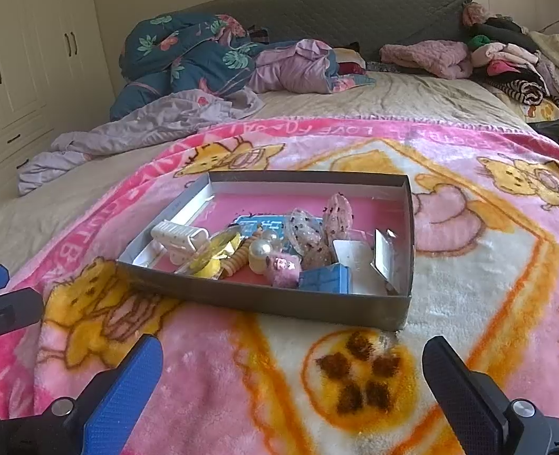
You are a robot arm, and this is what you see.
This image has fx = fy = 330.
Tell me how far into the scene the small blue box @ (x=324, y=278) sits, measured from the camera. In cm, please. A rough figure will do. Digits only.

26

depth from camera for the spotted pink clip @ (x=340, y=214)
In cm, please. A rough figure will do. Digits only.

34

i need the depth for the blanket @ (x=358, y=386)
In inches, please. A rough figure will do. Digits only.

8

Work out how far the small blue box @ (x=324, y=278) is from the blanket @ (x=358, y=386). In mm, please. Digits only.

92

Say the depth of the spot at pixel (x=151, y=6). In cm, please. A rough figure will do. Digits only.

207

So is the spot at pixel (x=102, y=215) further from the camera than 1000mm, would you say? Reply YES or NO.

NO

